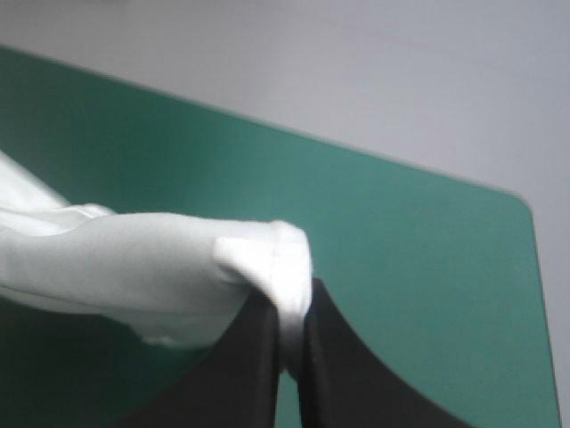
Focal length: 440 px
Tell me if point (373, 370) is nearer to the camera than 2.4 inches. Answer: No.
Give me the direct distance from point (374, 149) to point (120, 399). Answer: 20.5 inches.
Depth estimate for point (452, 321), please. Answer: 22.7 inches.
Measure how much further back point (467, 295) is relative to point (120, 399). Answer: 5.9 inches.
Going by depth from the camera, is point (372, 145) the nearer one relative to point (419, 273)? Answer: No.
Give me the direct distance from point (419, 273) to point (452, 321). Answer: 2.9 inches.
